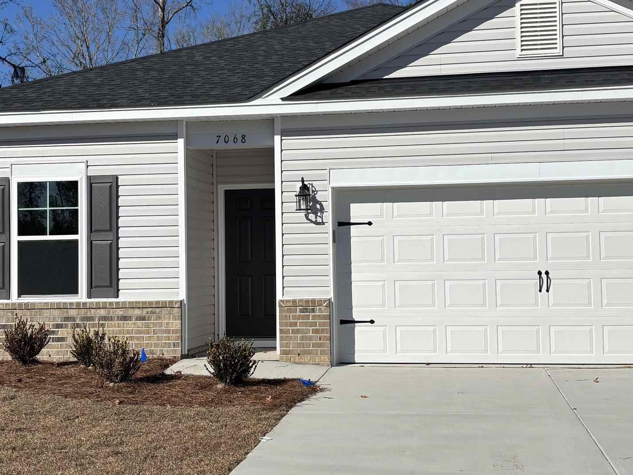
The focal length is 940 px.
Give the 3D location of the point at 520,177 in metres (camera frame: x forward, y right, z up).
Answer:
(10.71, 2.32, 0.69)

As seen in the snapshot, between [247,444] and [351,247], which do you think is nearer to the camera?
[247,444]

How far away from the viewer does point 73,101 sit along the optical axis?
1206cm

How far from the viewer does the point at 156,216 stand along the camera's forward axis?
11.9 metres

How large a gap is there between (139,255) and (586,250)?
547 centimetres

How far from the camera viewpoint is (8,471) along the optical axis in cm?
618

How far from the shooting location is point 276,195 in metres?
11.4

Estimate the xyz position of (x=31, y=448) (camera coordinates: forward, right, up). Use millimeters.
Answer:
(6873, -2093, -1546)

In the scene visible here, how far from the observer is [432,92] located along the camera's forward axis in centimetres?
1079

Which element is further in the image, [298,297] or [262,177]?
[262,177]

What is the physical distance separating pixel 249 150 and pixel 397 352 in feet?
12.3

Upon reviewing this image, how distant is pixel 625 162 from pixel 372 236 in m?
2.97

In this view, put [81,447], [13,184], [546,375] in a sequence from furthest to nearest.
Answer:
[13,184], [546,375], [81,447]

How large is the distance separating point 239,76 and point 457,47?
3192 millimetres

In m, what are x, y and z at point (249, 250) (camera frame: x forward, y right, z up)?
(13.30, -0.96, -0.18)

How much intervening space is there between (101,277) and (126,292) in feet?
1.22

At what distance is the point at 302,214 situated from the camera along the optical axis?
11.1 m

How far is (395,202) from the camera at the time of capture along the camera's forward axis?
11.1 metres

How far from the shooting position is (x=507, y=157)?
424 inches

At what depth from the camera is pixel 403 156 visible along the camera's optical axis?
10966 millimetres

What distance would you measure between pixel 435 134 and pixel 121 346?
4294 millimetres

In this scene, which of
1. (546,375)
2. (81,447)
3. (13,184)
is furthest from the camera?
(13,184)
